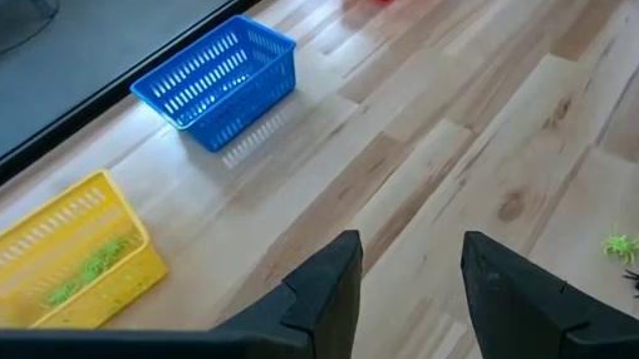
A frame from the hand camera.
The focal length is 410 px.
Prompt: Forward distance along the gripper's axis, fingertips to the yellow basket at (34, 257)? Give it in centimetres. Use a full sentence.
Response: Along the tool axis, the yellow basket at (34, 257) sits beyond the tool tip by 21.7 cm.

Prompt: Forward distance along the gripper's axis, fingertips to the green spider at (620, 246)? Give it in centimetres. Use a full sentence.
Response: Along the tool axis, the green spider at (620, 246) sits beyond the tool tip by 18.4 cm.

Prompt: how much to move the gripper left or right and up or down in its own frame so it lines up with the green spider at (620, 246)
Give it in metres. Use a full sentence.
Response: To center the green spider at (620, 246) on the tool axis, the gripper moves 0.178 m right and 0.100 m down.

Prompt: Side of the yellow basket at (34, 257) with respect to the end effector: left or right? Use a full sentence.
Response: In this image, the yellow basket at (34, 257) sits on the gripper's left.

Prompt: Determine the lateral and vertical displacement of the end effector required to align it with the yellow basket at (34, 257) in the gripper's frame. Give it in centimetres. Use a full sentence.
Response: To center the yellow basket at (34, 257) on the tool axis, the gripper moves 31.9 cm left and 13.2 cm down.

